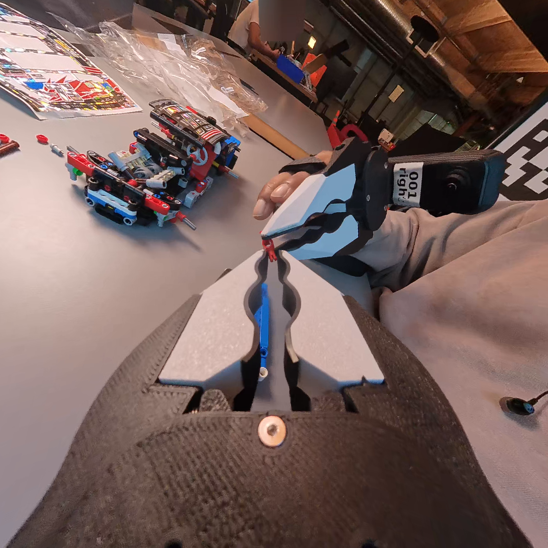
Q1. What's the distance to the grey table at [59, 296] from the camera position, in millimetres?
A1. The camera is 148 millimetres from the grey table at [59, 296].

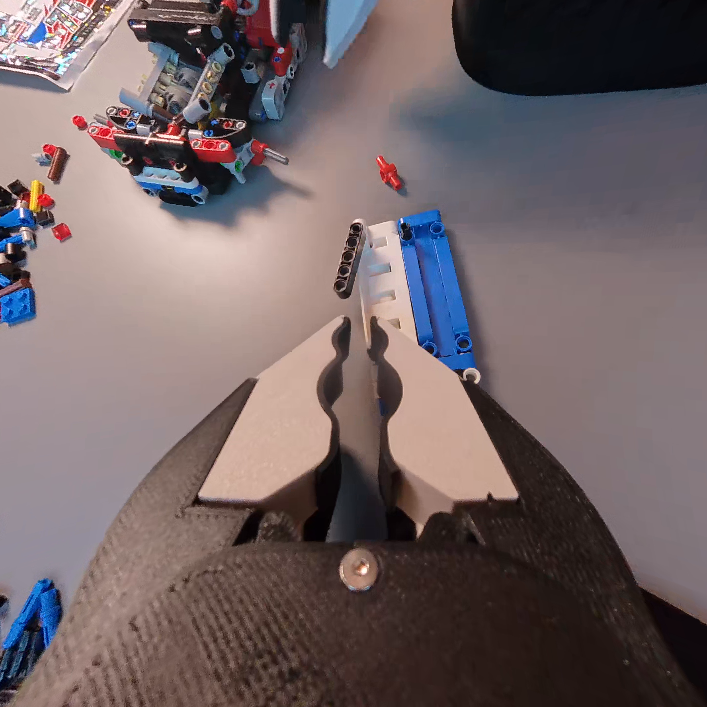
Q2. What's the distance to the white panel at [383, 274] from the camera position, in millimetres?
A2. The camera is 169 millimetres from the white panel at [383, 274].

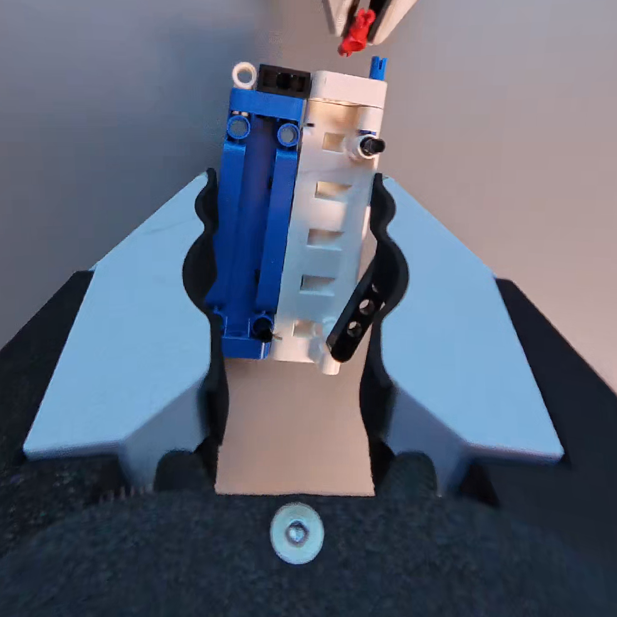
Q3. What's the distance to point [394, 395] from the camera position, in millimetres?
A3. The camera is 75 millimetres from point [394, 395].

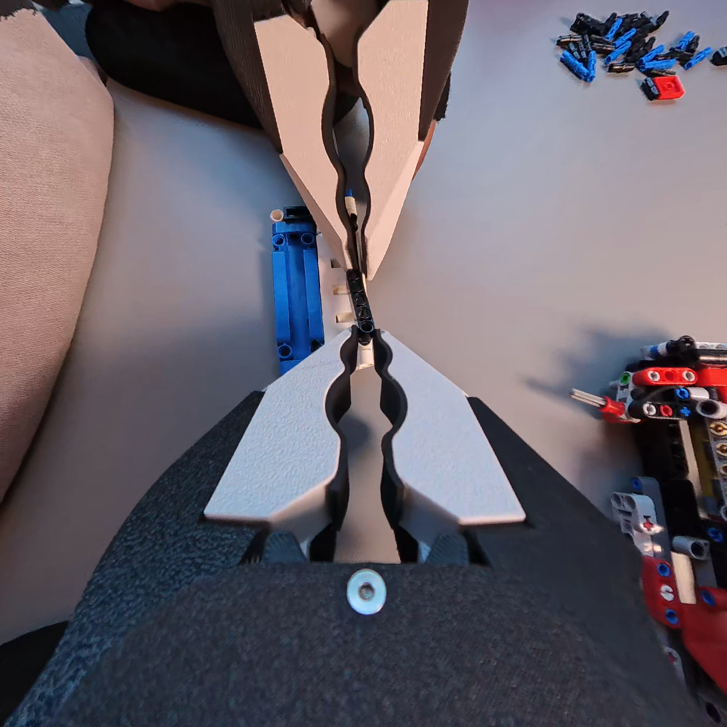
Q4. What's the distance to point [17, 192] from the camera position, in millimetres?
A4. The camera is 153 millimetres from point [17, 192].

